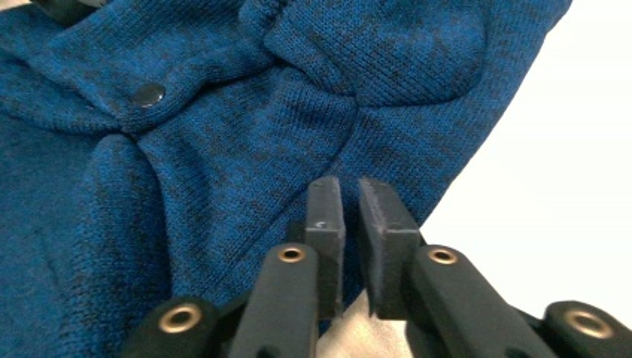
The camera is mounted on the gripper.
Operator: Measured from the camera, is pixel (555, 281) farther than pixel (322, 246)? Write 1 for yes and 0 for no.
Robot: 1
Operator: Measured from the camera, is pixel (433, 269) farther than pixel (119, 117)? Write 1 for yes and 0 for no.
Robot: 0
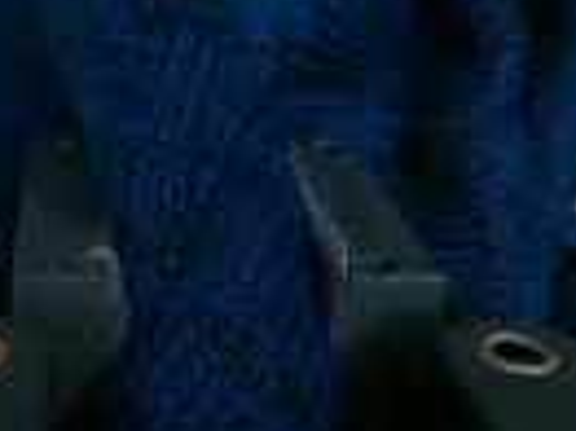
Operator: Measured from the camera, is pixel (331, 46) farther than pixel (125, 239)? Write 1 for yes and 0 for no.
Robot: 1
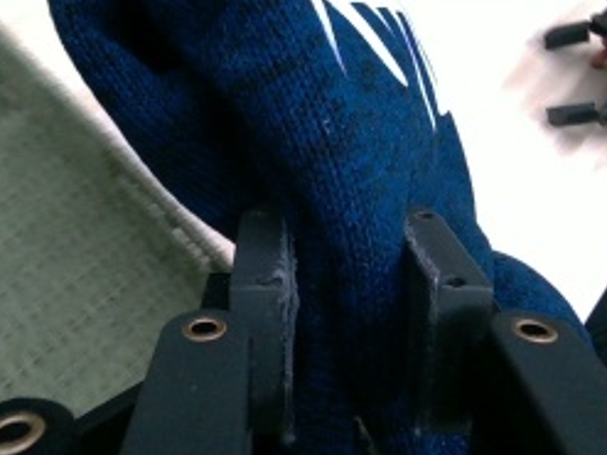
Operator: Measured from the camera, is pixel (89, 244) farther than the knit at (347, 200)? Write 1 for yes and 0 for no.
Robot: 1
